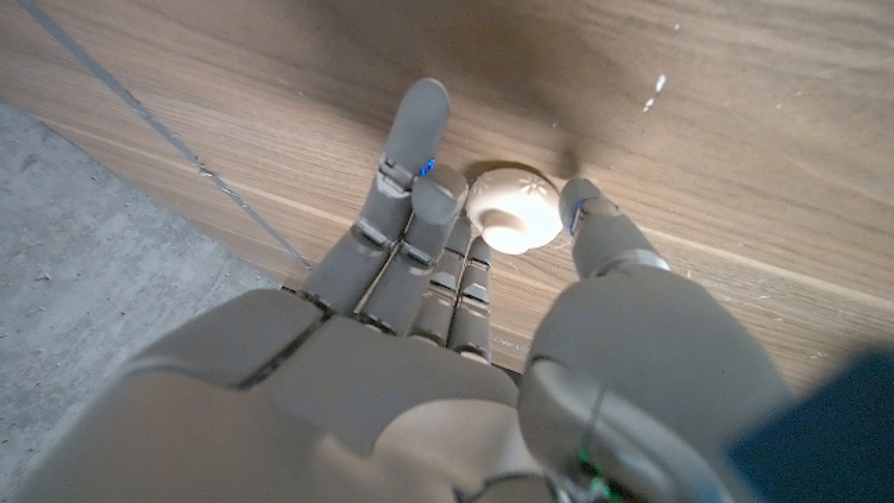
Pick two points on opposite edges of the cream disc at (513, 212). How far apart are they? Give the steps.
Physical size ≈ 4.1 cm
Endpoints: (509, 166), (517, 253)
Apparent size = sqrt((517 - 509)^2 + (253 - 166)^2) = 87 px
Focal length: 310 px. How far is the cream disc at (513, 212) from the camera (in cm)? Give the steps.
Depth = focal length * physical size / apparent size = 310 * 4.1 / 87 = 14.6 cm
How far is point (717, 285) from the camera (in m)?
0.18
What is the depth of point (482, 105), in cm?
12.8
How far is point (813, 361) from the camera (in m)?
0.22
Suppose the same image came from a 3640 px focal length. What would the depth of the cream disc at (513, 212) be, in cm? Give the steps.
Depth = focal length * physical size / apparent size = 3640 * 4.1 / 87 = 171.5 cm
